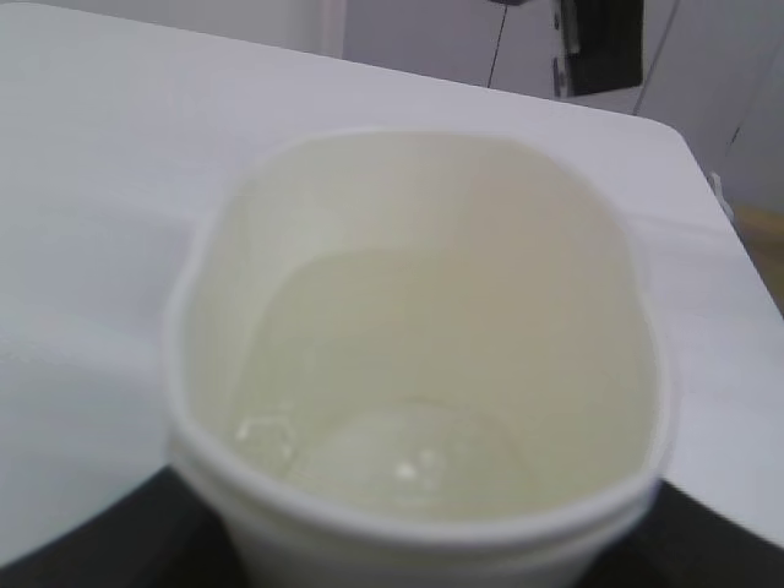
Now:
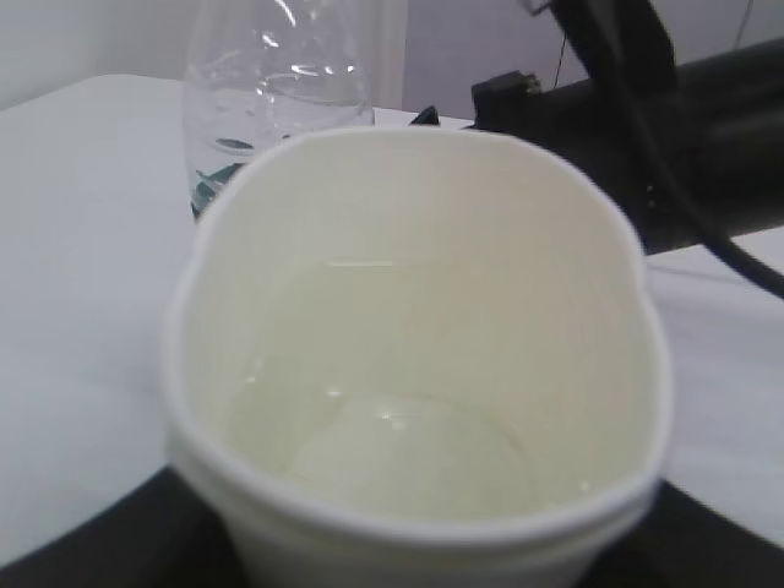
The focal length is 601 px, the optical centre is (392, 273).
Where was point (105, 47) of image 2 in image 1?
out of view
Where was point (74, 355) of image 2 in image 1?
out of view
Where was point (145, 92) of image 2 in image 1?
[56, 23]
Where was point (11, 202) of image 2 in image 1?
out of view
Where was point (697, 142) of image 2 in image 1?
moved
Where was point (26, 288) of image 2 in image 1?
out of view
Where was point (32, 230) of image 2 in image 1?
out of view
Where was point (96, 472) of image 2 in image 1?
out of view
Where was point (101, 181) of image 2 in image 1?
[1, 117]
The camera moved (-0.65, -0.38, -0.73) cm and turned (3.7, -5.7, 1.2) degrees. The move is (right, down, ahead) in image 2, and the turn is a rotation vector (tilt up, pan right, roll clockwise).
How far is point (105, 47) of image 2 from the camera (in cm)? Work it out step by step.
Same point in image 1: out of view, so can't triangulate
Estimated depth: about 55.4 cm
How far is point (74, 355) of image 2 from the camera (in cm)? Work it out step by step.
Same point in image 1: out of view, so can't triangulate
Estimated depth: about 23.9 cm
